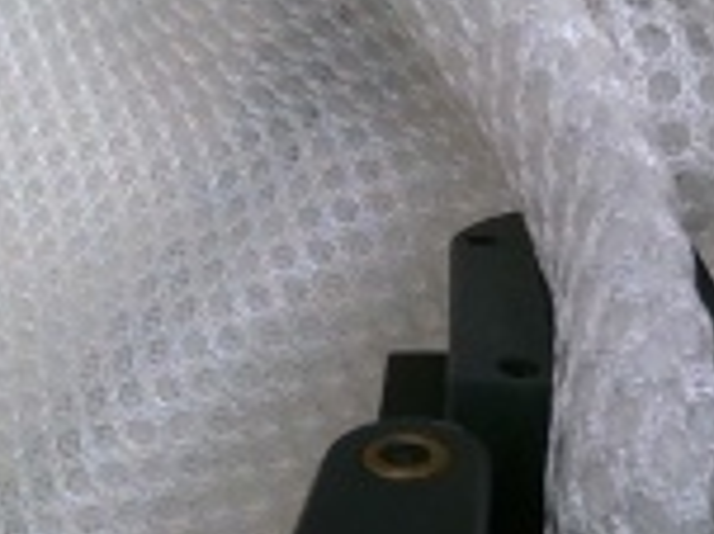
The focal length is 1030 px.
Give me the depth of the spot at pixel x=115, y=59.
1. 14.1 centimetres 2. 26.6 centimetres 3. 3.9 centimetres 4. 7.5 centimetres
1
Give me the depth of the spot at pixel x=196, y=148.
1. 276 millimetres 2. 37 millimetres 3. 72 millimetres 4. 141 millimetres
4
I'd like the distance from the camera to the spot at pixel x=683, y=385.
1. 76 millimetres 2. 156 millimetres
1
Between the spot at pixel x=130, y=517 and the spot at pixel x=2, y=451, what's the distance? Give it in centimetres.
2.1 centimetres
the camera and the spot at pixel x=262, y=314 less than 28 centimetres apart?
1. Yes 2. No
1
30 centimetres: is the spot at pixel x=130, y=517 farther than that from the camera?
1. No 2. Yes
1
